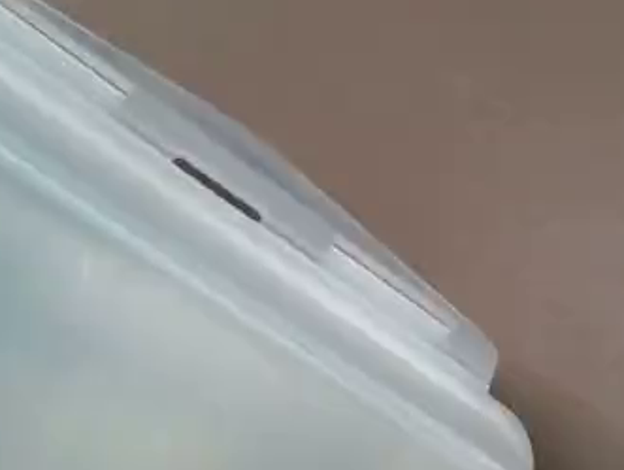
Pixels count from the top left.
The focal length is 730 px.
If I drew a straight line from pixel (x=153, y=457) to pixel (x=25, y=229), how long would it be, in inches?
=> It's about 3.2 inches.
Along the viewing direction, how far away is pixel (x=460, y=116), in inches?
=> Close to 11.3 inches.
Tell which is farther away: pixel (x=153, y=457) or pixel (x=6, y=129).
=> I'd go with pixel (x=153, y=457).
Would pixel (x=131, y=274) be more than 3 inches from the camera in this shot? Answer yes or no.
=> Yes
